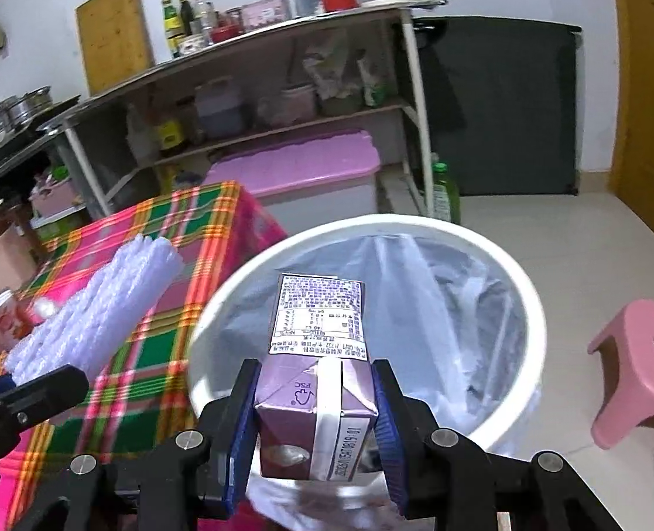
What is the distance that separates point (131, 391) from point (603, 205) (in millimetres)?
1538

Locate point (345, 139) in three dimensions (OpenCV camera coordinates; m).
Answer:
(0.059, -0.394, 1.083)

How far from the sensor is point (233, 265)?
1.204 ft

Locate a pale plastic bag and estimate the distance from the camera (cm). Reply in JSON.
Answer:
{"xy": [444, 298], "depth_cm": 31.2}

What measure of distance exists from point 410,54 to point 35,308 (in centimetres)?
89.1

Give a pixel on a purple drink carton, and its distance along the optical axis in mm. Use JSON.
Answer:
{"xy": [315, 356], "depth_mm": 111}

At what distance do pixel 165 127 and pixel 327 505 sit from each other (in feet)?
4.197

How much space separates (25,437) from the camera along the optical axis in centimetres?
19.7

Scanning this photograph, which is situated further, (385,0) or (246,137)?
(246,137)

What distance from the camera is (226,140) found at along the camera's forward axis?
114.8cm

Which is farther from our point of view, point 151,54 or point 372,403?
point 151,54

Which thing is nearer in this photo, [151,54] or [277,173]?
[277,173]

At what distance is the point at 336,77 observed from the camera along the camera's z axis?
1.037 metres

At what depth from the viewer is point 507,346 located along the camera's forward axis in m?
0.233

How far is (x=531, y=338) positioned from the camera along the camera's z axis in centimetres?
18.6

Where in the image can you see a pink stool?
[646, 368]

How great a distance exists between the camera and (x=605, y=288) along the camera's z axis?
31.70 inches

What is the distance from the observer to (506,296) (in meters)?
0.239

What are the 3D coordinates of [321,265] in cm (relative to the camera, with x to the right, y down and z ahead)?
(-0.5, 0.0, 33.2)

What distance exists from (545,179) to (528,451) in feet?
3.367
